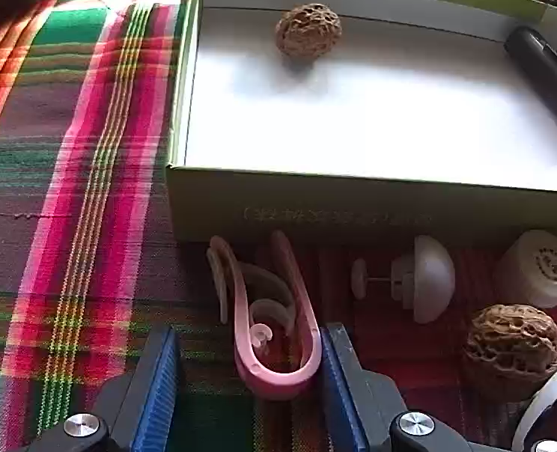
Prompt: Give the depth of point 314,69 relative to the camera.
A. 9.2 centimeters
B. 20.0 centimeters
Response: B

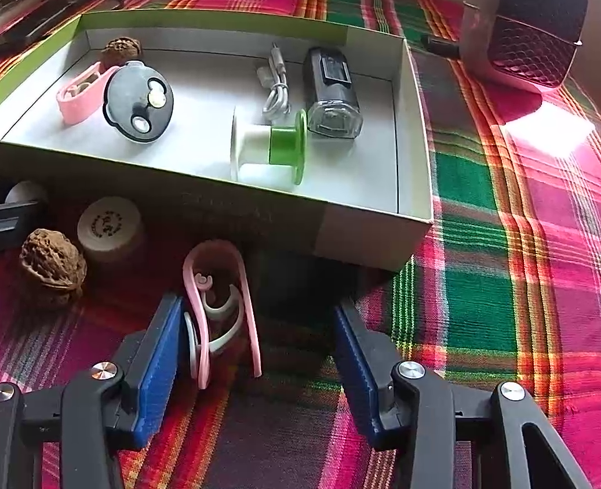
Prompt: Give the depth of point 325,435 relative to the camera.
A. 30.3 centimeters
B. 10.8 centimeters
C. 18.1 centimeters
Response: B

